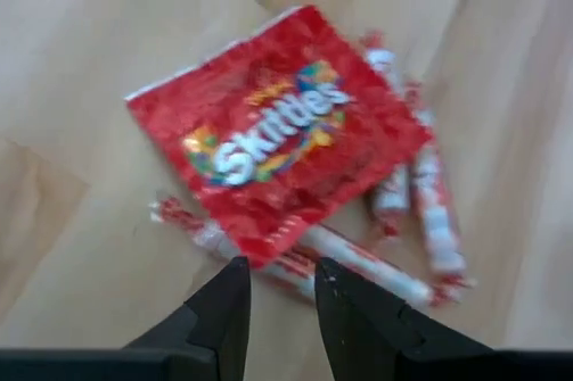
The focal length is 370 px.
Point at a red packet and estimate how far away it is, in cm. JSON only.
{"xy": [281, 126], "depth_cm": 12.3}
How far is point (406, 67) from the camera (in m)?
0.16
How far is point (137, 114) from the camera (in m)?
0.12
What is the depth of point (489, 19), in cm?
17.4
